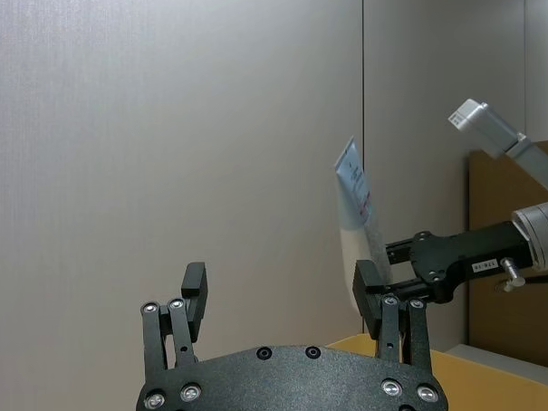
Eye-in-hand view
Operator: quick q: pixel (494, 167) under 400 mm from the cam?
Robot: Nope
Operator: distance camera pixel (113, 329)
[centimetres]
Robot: Approximately 37.7 cm
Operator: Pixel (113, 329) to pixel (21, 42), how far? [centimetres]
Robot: Approximately 29.7 cm
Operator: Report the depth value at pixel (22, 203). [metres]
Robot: Approximately 0.325 m
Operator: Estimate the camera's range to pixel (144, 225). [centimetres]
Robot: Approximately 40.1 cm
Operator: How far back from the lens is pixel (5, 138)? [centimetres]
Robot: Approximately 31.8 cm
